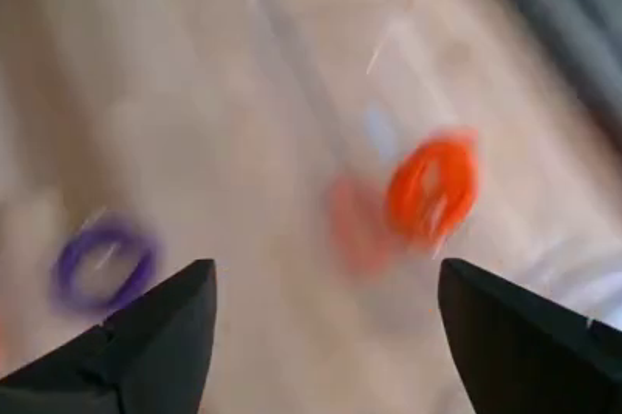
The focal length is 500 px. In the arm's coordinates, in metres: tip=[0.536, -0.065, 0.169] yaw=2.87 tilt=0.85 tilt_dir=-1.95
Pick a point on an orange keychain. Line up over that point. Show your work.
Orange keychain: at (432, 190)
Going straight down, the gripper lands at: (267, 381)
Offset right in the image ≈ 0.097 m
Offset up in the image ≈ 0.110 m
Image right, in the arm's axes = (cos(yaw), sin(yaw)) = (cos(2.87), sin(2.87)) = (-0.963, 0.268)
Image up, in the arm's axes = (-sin(yaw), cos(yaw)) = (-0.268, -0.963)
Move = offset right × image right + offset up × image up = 0.097 × (-0.963, 0.268) + 0.110 × (-0.268, -0.963) = (-0.123, -0.080) m
Goal = tip + move = (0.536, -0.065) + (-0.123, -0.080) = (0.413, -0.145) m
Length of the move = √((-0.123)² + (-0.080)²) = 0.147 m
Already lined up (within 0.02 m)? 0.147 ≥ 0.02, so no
